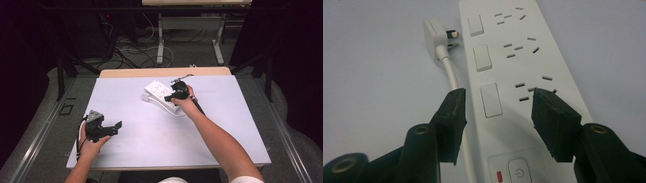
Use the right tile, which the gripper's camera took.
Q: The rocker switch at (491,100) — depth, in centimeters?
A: 13.8 cm
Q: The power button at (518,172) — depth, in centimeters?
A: 11.0 cm
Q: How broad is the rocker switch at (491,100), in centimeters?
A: 1.4 cm
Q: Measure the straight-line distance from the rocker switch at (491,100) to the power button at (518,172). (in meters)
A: 0.057 m
